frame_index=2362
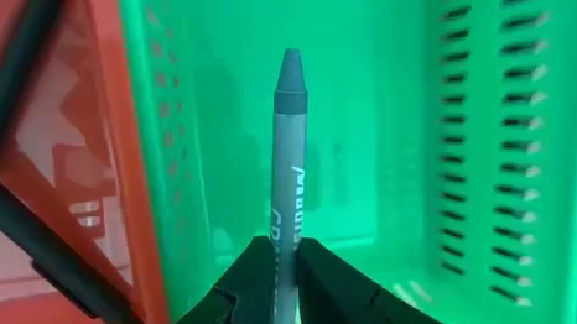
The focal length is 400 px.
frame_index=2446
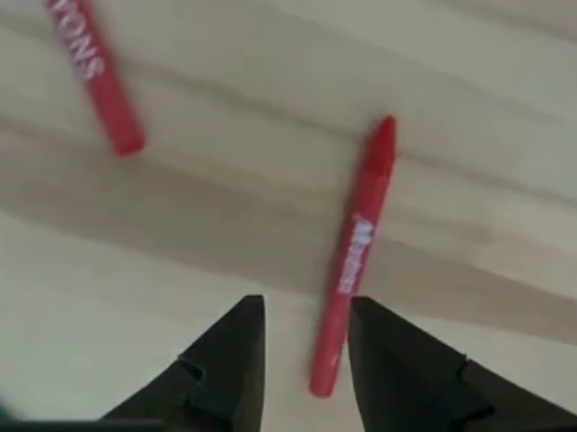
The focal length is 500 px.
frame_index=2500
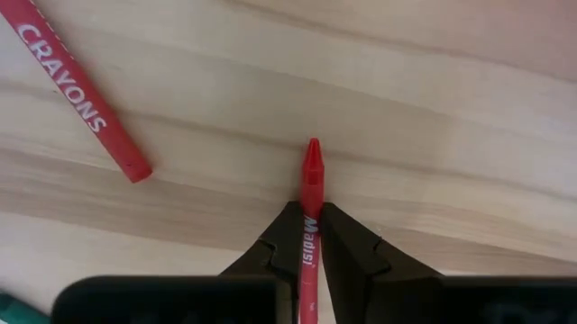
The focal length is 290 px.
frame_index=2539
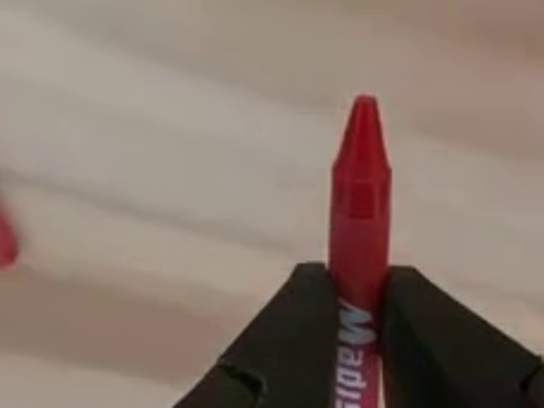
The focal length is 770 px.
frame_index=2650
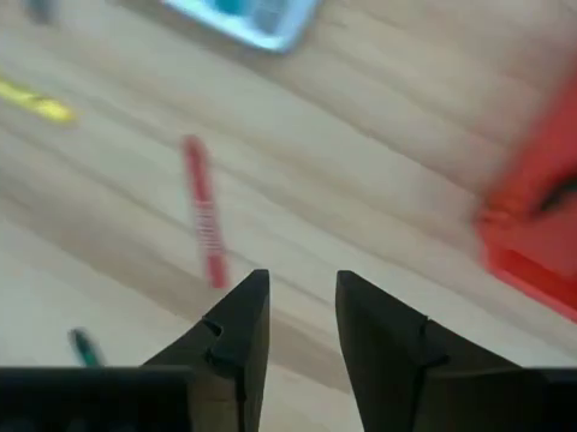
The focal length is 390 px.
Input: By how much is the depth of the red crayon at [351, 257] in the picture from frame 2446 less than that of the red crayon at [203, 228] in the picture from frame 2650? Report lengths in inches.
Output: 3.1 in
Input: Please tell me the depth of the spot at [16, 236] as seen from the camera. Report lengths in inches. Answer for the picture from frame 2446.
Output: 5.5 in
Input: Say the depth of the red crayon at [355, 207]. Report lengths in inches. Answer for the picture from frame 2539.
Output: 4.0 in
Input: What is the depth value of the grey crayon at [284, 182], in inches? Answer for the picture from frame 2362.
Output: 3.6 in
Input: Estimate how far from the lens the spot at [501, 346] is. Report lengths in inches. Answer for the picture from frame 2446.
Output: 6.4 in
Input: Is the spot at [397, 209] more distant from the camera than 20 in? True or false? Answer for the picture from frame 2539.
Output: False
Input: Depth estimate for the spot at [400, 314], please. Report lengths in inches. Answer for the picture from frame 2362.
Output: 2.6 in
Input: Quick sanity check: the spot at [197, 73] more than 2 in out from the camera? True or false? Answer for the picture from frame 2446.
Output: True
